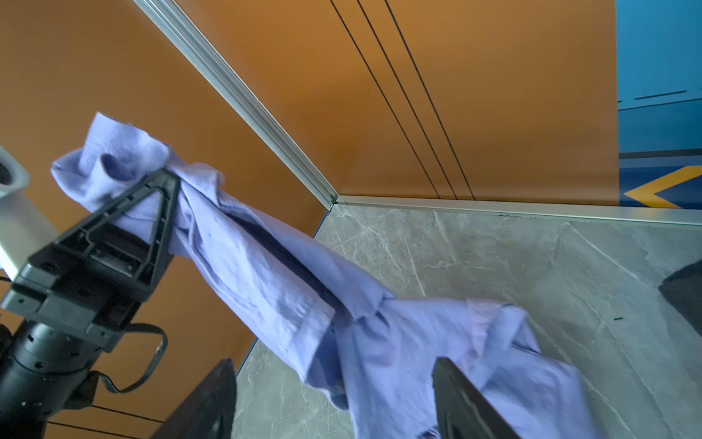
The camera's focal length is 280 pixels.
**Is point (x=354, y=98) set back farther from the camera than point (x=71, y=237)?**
Yes.

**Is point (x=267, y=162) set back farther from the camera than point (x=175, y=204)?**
Yes.

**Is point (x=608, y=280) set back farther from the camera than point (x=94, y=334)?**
Yes.

